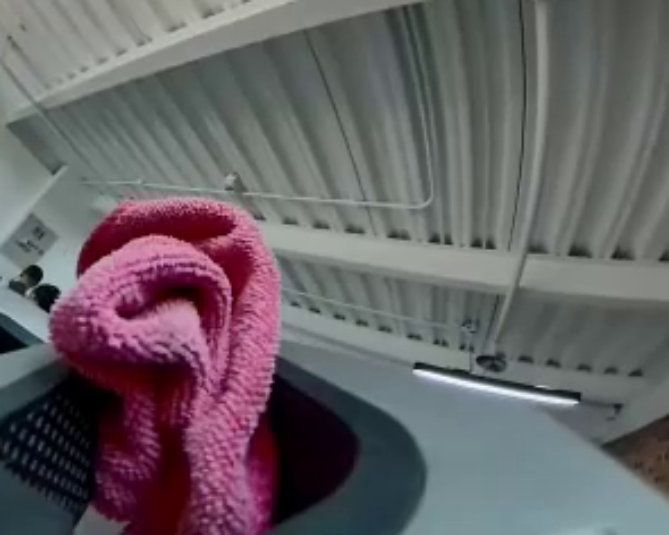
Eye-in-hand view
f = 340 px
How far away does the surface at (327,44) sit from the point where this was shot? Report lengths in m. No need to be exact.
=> 1.1 m
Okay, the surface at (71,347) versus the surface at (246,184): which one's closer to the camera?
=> the surface at (71,347)
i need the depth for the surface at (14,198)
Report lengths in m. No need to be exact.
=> 2.5 m
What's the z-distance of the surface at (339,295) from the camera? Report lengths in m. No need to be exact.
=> 3.0 m
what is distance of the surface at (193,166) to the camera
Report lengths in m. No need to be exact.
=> 2.1 m
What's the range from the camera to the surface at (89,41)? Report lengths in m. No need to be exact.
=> 1.3 m
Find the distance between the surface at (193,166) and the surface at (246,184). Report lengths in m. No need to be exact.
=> 0.4 m
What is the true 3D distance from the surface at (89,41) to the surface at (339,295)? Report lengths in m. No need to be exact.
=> 2.6 m
